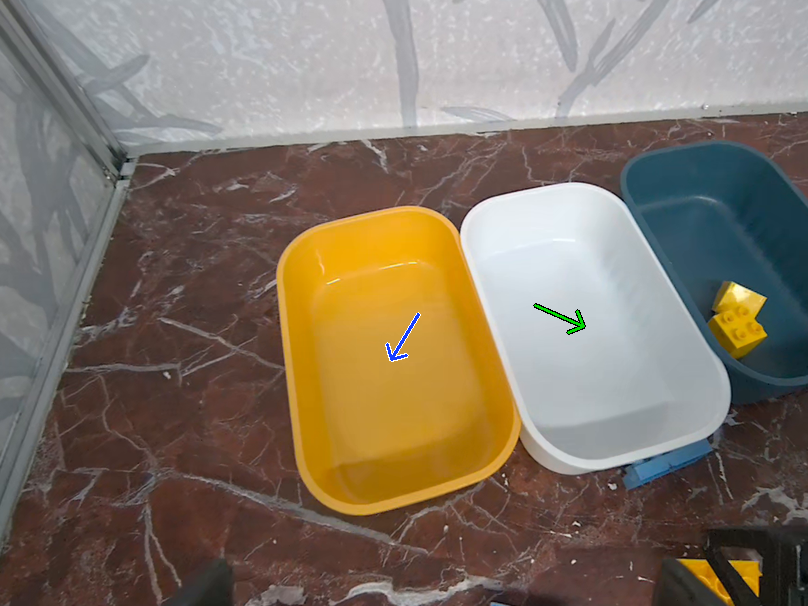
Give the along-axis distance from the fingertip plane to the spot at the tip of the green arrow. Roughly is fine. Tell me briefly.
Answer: Looks like 13 in.
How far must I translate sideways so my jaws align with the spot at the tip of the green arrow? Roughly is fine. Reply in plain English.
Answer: 5 in to the right to line up with the spot at the tip of the green arrow.
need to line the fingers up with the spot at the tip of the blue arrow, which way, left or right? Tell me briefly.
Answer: Hmm, left.
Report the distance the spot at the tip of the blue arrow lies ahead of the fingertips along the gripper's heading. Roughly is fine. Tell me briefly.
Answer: 12 in from the fingertips.
